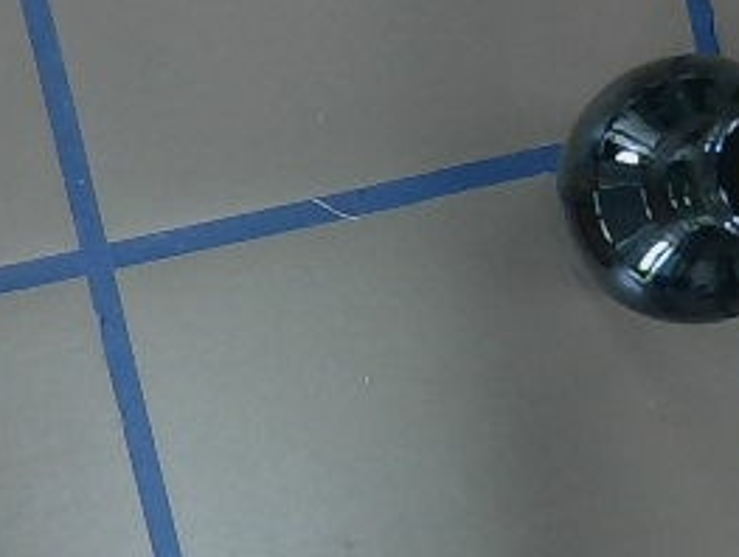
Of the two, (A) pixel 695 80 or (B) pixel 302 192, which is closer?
(A) pixel 695 80

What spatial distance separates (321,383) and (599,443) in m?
0.109

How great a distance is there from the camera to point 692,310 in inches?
13.14

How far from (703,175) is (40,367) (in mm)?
326

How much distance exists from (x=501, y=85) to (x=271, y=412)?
152mm

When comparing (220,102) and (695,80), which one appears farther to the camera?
(220,102)

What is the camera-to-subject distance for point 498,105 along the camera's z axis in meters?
0.495

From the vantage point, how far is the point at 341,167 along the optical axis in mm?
501

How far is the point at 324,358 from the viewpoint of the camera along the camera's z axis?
50.3 centimetres

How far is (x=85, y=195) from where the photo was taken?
50.9 cm

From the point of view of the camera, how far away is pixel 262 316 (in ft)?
1.654

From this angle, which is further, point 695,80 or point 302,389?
point 302,389

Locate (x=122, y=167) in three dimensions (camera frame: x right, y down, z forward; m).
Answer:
(-0.091, -0.041, 0.508)

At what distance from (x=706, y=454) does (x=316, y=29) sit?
0.219m

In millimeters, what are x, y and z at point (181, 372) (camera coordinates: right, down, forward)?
(-70, 36, 507)

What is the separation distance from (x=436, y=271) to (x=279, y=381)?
0.073 metres

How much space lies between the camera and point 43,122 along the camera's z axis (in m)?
0.510

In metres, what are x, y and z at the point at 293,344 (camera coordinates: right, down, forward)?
(-0.028, 0.025, 0.503)

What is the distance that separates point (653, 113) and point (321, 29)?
200mm

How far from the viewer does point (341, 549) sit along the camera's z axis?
50.3cm

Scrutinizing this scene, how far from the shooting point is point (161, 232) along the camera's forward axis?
1.663 ft
